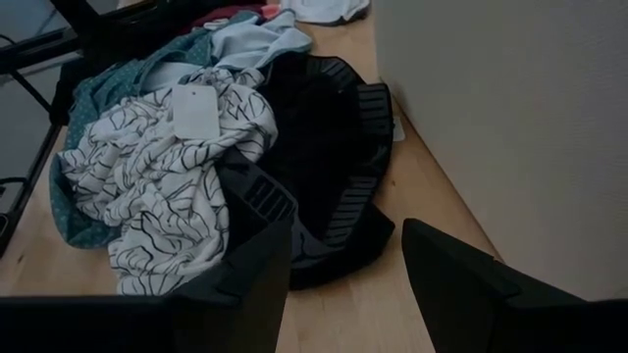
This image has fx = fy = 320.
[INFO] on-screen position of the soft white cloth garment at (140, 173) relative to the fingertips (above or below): Above.
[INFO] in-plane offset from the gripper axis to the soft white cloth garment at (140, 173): Left: 157mm, down: 31mm.
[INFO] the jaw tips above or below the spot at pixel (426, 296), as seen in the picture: Above.
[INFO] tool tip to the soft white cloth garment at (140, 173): 220mm.
